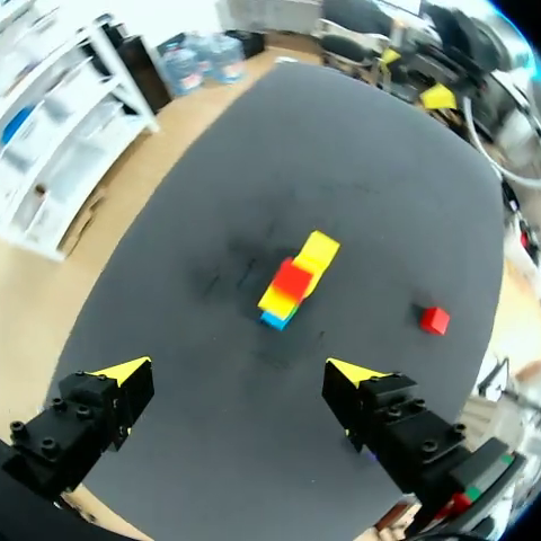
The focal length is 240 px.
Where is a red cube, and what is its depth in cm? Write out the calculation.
Location: (292, 281)
Endpoints: (278, 271), (307, 288)
Apparent span = √((307 − 278)² + (288 − 271)²) = 34 px
True span ≈ 2.9 cm
Distance = focal length × true span ÷ apparent span = 240 × 2.9 ÷ 34 = 20.5 cm
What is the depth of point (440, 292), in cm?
27.5
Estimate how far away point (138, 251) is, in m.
0.364
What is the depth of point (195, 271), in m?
0.341
